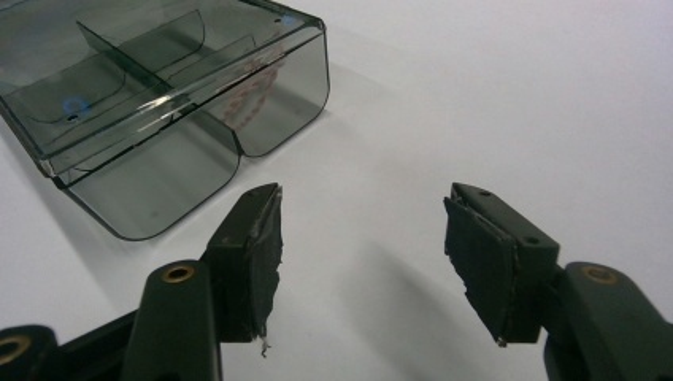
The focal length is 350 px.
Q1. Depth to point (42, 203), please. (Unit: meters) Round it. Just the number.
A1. 0.17

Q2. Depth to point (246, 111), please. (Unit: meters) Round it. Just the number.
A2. 0.15

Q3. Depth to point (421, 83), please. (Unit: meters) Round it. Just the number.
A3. 0.20

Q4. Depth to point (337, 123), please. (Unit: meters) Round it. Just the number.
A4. 0.19

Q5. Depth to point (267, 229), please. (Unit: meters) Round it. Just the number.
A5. 0.08

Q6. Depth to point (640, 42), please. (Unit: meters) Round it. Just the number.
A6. 0.21

